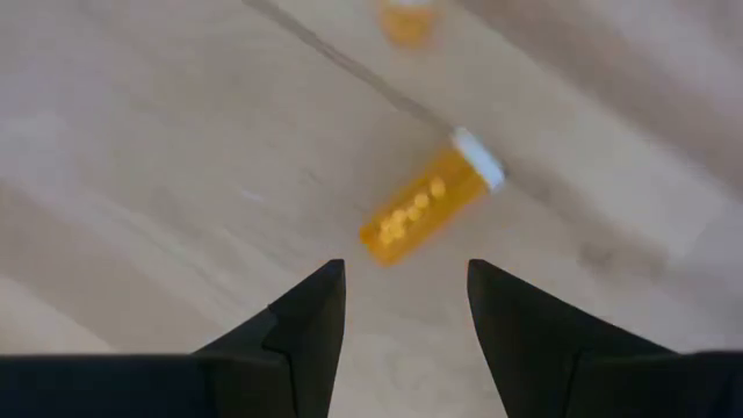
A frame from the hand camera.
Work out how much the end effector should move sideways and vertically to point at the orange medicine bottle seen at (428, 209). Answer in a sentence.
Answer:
Centering the claw on the orange medicine bottle seen at (428, 209) means moving it 0.5 inches to the right and 0.2 inches up.
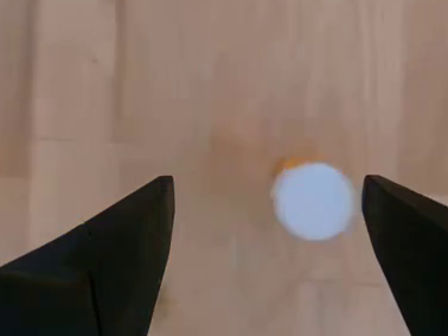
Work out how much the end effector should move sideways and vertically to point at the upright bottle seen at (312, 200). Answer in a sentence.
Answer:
Centering the claw on the upright bottle seen at (312, 200) means moving it 0.7 inches to the right and 0.5 inches down.
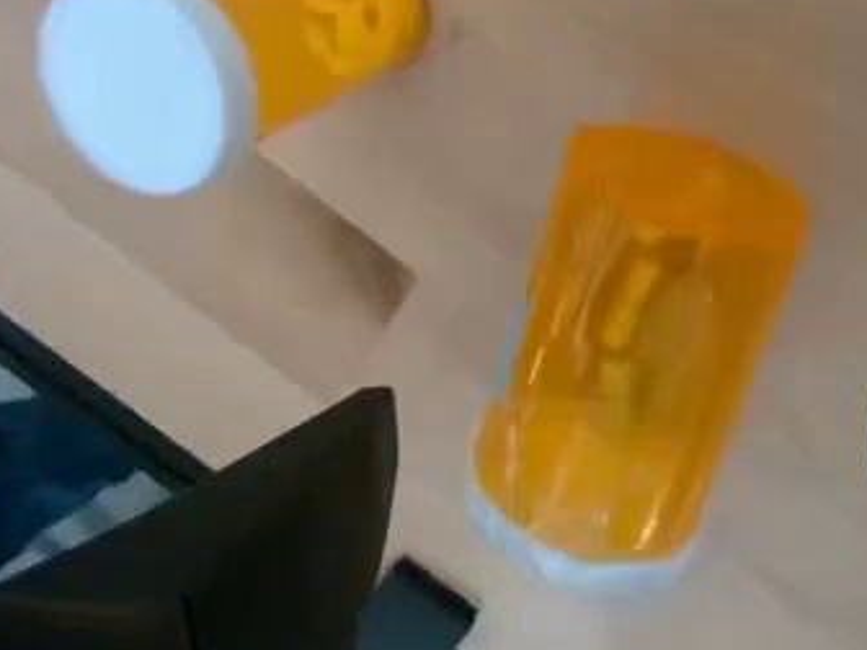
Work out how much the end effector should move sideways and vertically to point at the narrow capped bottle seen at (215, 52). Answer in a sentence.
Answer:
Centering the claw on the narrow capped bottle seen at (215, 52) means moving it 1.9 inches to the left and 1.8 inches up.
